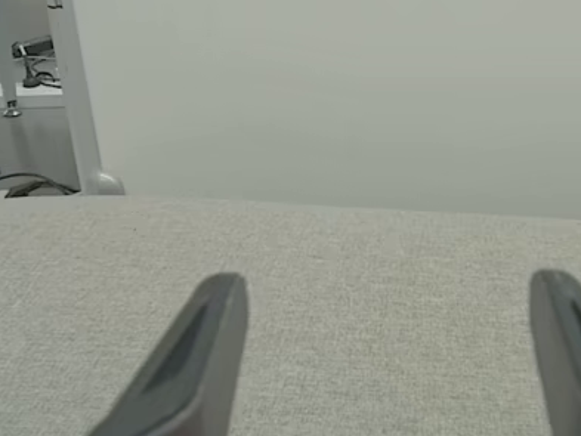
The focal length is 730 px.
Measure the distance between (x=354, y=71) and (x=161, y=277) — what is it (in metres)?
0.355

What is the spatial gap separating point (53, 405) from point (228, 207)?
213 millimetres

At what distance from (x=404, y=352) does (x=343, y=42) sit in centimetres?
41.2

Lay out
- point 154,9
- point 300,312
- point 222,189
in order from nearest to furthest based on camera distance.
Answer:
1. point 300,312
2. point 154,9
3. point 222,189

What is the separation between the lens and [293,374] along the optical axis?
33.4 cm

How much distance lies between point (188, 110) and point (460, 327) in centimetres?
48.1

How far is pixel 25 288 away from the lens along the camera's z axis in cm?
41.8

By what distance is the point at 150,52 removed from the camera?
2.439 feet

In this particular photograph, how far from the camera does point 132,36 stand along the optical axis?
0.740 metres

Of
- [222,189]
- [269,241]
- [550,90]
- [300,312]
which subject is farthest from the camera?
[222,189]

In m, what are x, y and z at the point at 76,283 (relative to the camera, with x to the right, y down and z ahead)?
(-0.121, 0.037, 0.419)

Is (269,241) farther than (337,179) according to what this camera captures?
No

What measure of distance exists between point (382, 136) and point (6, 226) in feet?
1.218

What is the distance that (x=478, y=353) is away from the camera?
33.9 cm

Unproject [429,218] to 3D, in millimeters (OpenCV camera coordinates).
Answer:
(95, -1, 480)

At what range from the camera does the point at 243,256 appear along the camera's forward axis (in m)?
0.436

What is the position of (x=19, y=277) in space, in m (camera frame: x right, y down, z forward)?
(-0.156, 0.034, 0.432)

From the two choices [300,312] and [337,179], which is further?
[337,179]

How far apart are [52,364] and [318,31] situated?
0.437m

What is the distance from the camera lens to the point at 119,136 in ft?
2.649

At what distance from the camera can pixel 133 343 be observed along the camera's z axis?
36.2cm

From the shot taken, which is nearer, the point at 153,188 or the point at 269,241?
the point at 269,241

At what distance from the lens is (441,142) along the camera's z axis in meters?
0.708
